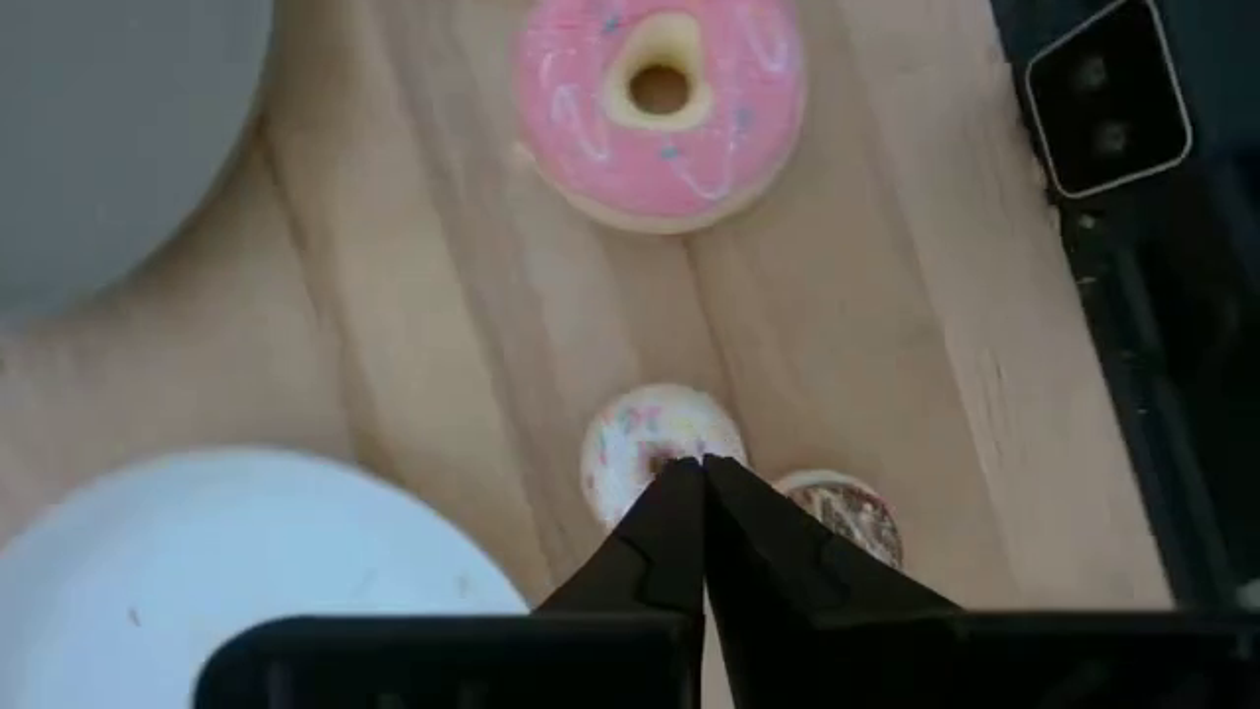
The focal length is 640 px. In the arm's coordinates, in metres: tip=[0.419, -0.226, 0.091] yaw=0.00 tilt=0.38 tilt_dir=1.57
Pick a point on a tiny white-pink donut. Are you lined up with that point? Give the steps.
Tiny white-pink donut: at (654, 438)
Spot straight below the gripper: (671, 436)
Gap right in the image ≈ -0.004 m
Gap up in the image ≈ 0.000 m
Image right, in the arm's axes = (cos(yaw), sin(yaw)) = (cos(0.00), sin(0.00)) = (1.000, 0.000)
Image up, in the arm's axes = (-sin(yaw), cos(yaw)) = (0.000, 1.000)
Move = gap right × image right + gap up × image up = -0.004 × (1.000, 0.000) + 0.000 × (0.000, 1.000) = (-0.004, 0.000) m
Goal = tip + move = (0.419, -0.226) + (-0.004, 0.000) = (0.415, -0.226) m
Length of the move = √((-0.004)² + 0.000²) = 0.004 m
Lined up (within 0.02 m)? 0.004 < 0.02, so yes
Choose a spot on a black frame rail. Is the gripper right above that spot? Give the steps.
Black frame rail: at (1162, 355)
Spot straight below the gripper: (671, 436)
Gap right in the image ≈ 0.152 m
Gap up in the image ≈ 0.024 m
Image right, in the arm's axes = (cos(yaw), sin(yaw)) = (cos(0.00), sin(0.00)) = (1.000, 0.000)
Image up, in the arm's axes = (-sin(yaw), cos(yaw)) = (0.000, 1.000)
Move = gap right × image right + gap up × image up = 0.152 × (1.000, 0.000) + 0.024 × (0.000, 1.000) = (0.152, 0.024) m
Goal = tip + move = (0.419, -0.226) + (0.152, 0.024) = (0.571, -0.202) m
Length of the move = √(0.152² + 0.024²) = 0.154 m
Lined up (within 0.02 m)? 0.154 ≥ 0.02, so no
